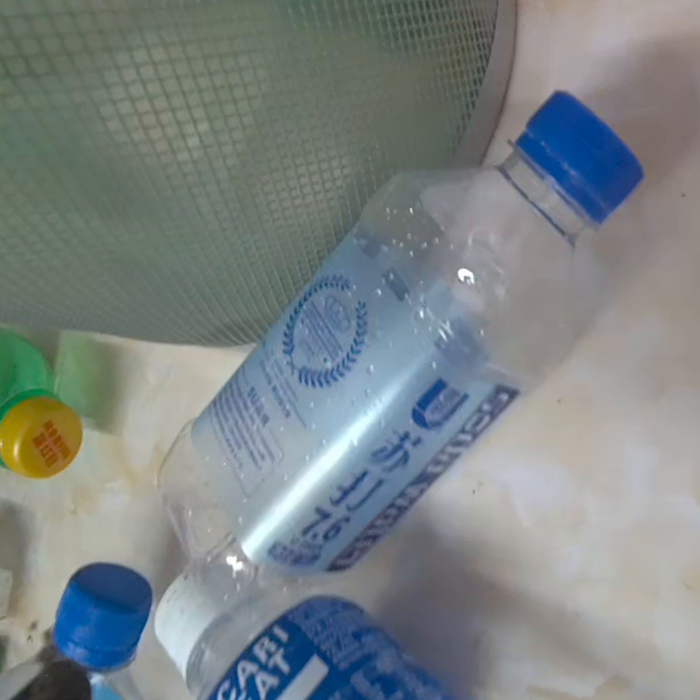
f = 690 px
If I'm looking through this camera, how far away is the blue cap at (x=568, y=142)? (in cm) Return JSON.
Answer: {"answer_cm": 17.5}
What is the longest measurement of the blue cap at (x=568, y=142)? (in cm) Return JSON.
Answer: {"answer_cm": 3.1}
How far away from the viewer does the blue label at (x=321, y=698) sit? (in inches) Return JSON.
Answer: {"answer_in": 6.6}
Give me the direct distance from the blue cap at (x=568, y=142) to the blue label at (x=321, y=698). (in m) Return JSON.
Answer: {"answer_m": 0.142}
